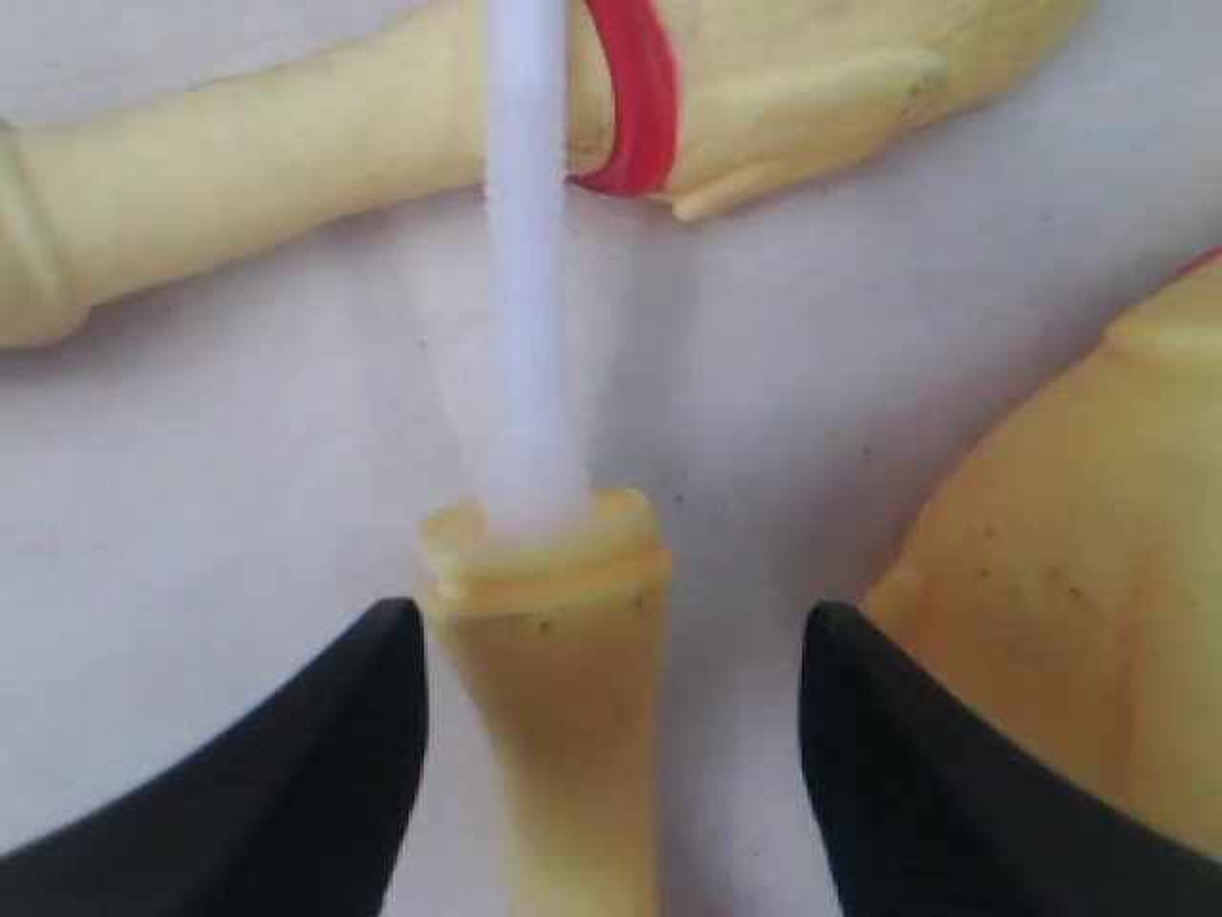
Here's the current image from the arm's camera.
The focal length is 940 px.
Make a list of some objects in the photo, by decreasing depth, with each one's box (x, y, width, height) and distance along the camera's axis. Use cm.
- yellow rubber chicken: [0, 0, 1094, 348]; 15.3 cm
- yellow rubber chicken: [863, 254, 359, 604]; 15.1 cm
- translucent white plastic tube: [483, 0, 107, 537]; 14.1 cm

